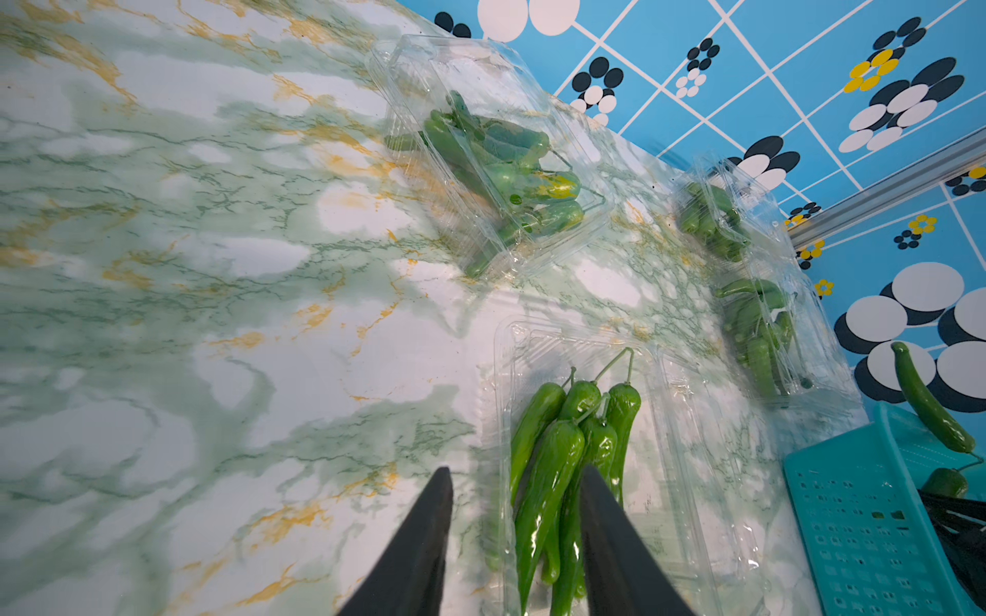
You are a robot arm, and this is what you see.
Measured at the fingertips, my distance to the container at 515,137 is 24.7 cm.
Measured at the fingertips, my distance to the teal basket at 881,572 is 39.4 cm.
